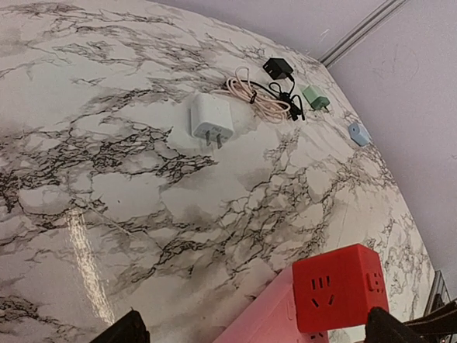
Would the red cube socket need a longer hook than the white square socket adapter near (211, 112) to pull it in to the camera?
no
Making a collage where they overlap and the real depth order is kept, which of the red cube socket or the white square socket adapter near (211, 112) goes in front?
the red cube socket
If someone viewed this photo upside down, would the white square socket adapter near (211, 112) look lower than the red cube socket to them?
yes
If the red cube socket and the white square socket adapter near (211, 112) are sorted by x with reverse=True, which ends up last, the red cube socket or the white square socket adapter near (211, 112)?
the white square socket adapter
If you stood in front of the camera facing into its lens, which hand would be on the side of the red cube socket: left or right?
left
